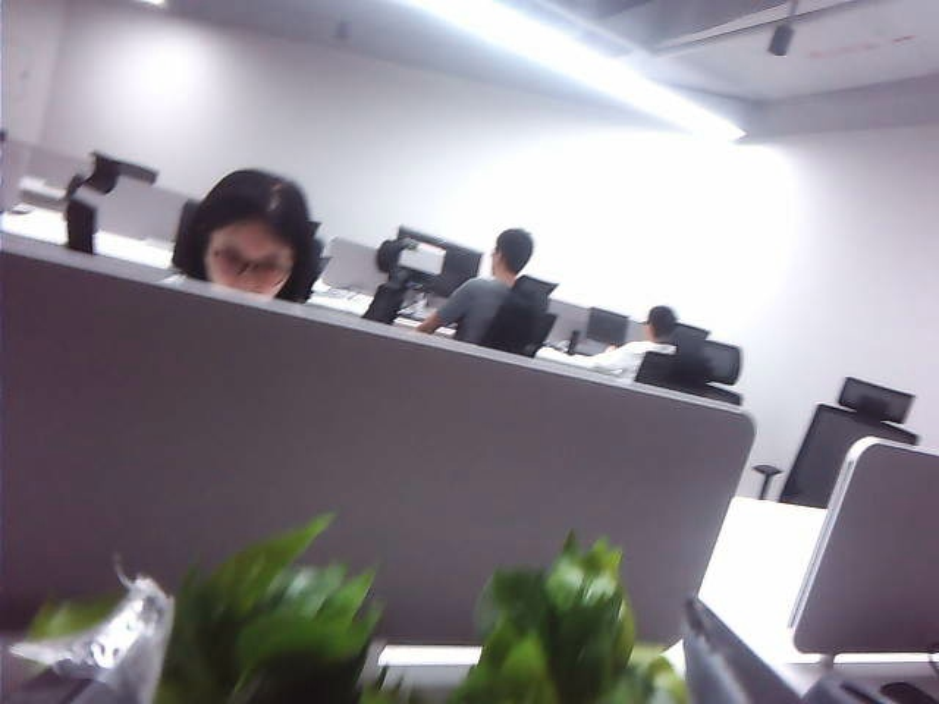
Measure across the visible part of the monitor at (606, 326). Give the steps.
Physical size ≈ 26.5 cm
Endpoints: (588, 323), (627, 331)
Size in the image = √((627 − 588)² + (331 − 323)²) = 40 px
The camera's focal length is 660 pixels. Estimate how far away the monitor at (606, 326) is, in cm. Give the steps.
Distance = focal length × physical size / size in the image = 660 × 26.5 / 40 = 437.2 cm
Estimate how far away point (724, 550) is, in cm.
137.0
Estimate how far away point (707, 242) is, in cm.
514.7
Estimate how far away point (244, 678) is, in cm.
29.1
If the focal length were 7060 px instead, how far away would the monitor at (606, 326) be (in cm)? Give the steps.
Distance = focal length × physical size / size in the image = 7060 × 26.5 / 40 = 4677.2 cm
